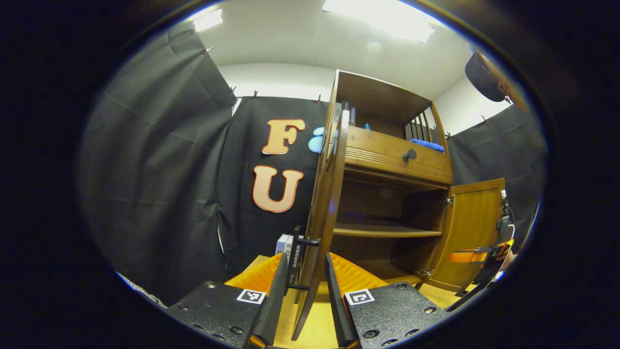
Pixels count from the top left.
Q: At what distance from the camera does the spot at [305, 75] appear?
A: Close to 61.5 inches.
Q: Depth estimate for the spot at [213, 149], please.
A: It's roughly 33.2 inches from the lens.
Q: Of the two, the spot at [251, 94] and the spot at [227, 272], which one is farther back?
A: The spot at [251, 94] lies farther out.
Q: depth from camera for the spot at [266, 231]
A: The depth is 37.1 inches.
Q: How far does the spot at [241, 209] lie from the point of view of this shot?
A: Roughly 37.7 inches.
